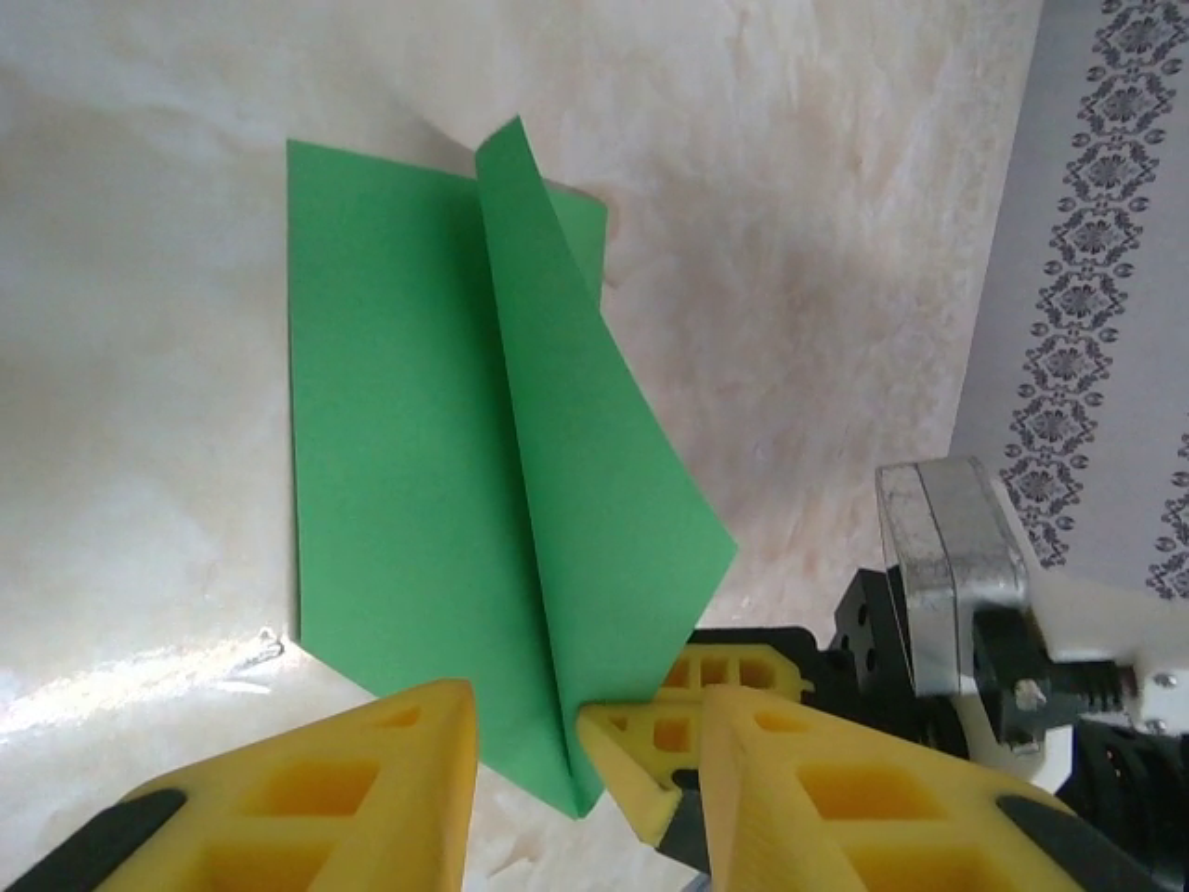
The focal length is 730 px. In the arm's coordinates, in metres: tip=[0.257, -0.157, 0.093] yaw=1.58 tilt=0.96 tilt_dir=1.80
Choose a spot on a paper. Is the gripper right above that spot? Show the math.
Paper: at (509, 534)
Where the gripper would land: (247, 563)
Gap right in the image ≈ 0.073 m
Gap up in the image ≈ -0.017 m (measured in the arm's xy plane; from this camera angle, the point appears above the landing spot)
Image right, in the arm's axes = (cos(yaw), sin(yaw)) = (cos(1.58), sin(1.58)) = (-0.009, 1.000)
Image up, in the arm's axes = (-sin(yaw), cos(yaw)) = (-1.000, -0.009)
Move = gap right · image right + gap up · image up = 0.073 · (-0.009, 1.000) + (-0.017) · (-1.000, -0.009) = (0.016, 0.073) m
New position = tip + move = (0.257, -0.157) + (0.016, 0.073) = (0.273, -0.084) m
Distance to move = √(0.016² + 0.073²) = 0.075 m
Lined up (within 0.02 m)? 0.075 ≥ 0.02, so no
